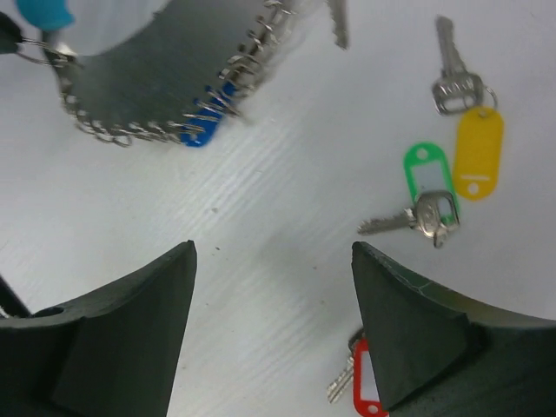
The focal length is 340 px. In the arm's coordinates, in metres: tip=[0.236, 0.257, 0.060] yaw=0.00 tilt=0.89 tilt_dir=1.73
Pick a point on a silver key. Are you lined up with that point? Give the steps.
Silver key: pixel (458, 91)
Going straight down, the gripper lands at: (290, 237)
Offset right in the image ≈ 0.090 m
Offset up in the image ≈ 0.079 m
Image right, in the arm's axes = (cos(yaw), sin(yaw)) = (cos(0.00), sin(0.00)) = (1.000, 0.000)
Image up, in the arm's axes = (-sin(yaw), cos(yaw)) = (0.000, 1.000)
Move = offset right × image right + offset up × image up = 0.090 × (1.000, 0.000) + 0.079 × (0.000, 1.000) = (0.090, 0.079) m
Goal = tip + move = (0.236, 0.257) + (0.090, 0.079) = (0.326, 0.336) m
Length of the move = √(0.090² + 0.079²) = 0.120 m
Lined up (within 0.02 m)? 0.120 ≥ 0.02, so no
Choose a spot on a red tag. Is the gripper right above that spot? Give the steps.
Red tag: pixel (366, 394)
Going straight down, the gripper lands at: (290, 237)
Offset right in the image ≈ 0.044 m
Offset up in the image ≈ -0.090 m
Image right, in the arm's axes = (cos(yaw), sin(yaw)) = (cos(0.00), sin(0.00)) = (1.000, 0.000)
Image up, in the arm's axes = (-sin(yaw), cos(yaw)) = (0.000, 1.000)
Move = offset right × image right + offset up × image up = 0.044 × (1.000, 0.000) + (-0.090) × (0.000, 1.000) = (0.044, -0.090) m
Goal = tip + move = (0.236, 0.257) + (0.044, -0.090) = (0.280, 0.167) m
Length of the move = √(0.044² + (-0.090)²) = 0.100 m
Lined up (within 0.02 m)? 0.100 ≥ 0.02, so no
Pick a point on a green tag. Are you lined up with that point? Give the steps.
Green tag: pixel (426, 162)
Going straight down, the gripper lands at: (290, 237)
Offset right in the image ≈ 0.075 m
Offset up in the image ≈ 0.042 m
Image right, in the arm's axes = (cos(yaw), sin(yaw)) = (cos(0.00), sin(0.00)) = (1.000, 0.000)
Image up, in the arm's axes = (-sin(yaw), cos(yaw)) = (0.000, 1.000)
Move = offset right × image right + offset up × image up = 0.075 × (1.000, 0.000) + 0.042 × (0.000, 1.000) = (0.075, 0.042) m
Goal = tip + move = (0.236, 0.257) + (0.075, 0.042) = (0.311, 0.299) m
Length of the move = √(0.075² + 0.042²) = 0.086 m
Lined up (within 0.02 m)? 0.086 ≥ 0.02, so no
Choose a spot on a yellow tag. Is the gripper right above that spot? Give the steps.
Yellow tag: pixel (481, 125)
Going straight down, the gripper lands at: (290, 237)
Offset right in the image ≈ 0.101 m
Offset up in the image ≈ 0.061 m
Image right, in the arm's axes = (cos(yaw), sin(yaw)) = (cos(0.00), sin(0.00)) = (1.000, 0.000)
Image up, in the arm's axes = (-sin(yaw), cos(yaw)) = (0.000, 1.000)
Move = offset right × image right + offset up × image up = 0.101 × (1.000, 0.000) + 0.061 × (0.000, 1.000) = (0.101, 0.061) m
Goal = tip + move = (0.236, 0.257) + (0.101, 0.061) = (0.337, 0.318) m
Length of the move = √(0.101² + 0.061²) = 0.118 m
Lined up (within 0.02 m)? 0.118 ≥ 0.02, so no
